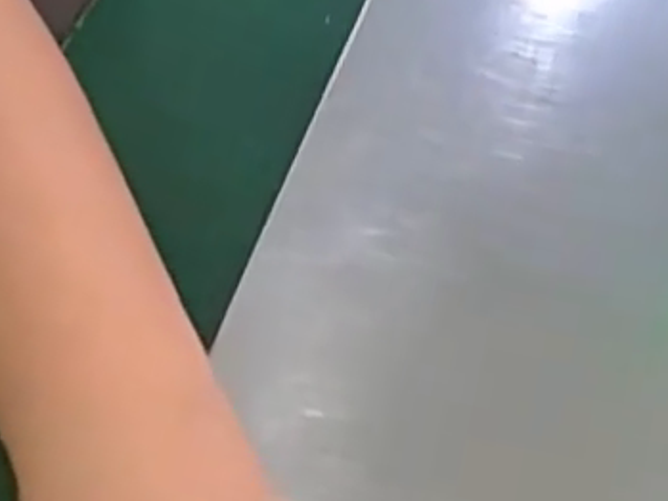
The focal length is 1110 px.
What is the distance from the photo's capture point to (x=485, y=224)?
355 millimetres

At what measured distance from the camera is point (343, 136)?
0.369 meters

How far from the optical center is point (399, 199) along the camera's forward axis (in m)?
0.353

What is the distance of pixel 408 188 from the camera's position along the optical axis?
0.355 metres

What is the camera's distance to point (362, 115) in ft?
1.254

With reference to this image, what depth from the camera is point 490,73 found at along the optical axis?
39.6 cm
